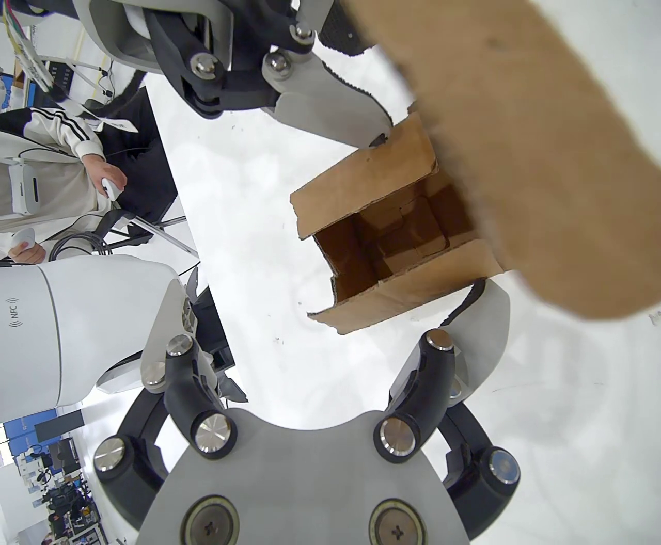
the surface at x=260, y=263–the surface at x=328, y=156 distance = 13.9 centimeters
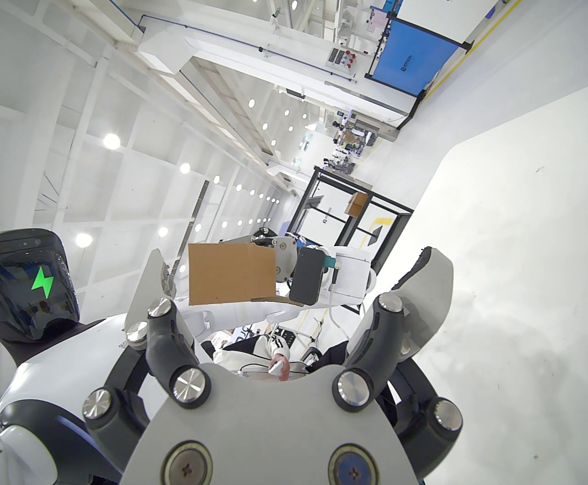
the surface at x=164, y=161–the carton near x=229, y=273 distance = 420.6 centimeters
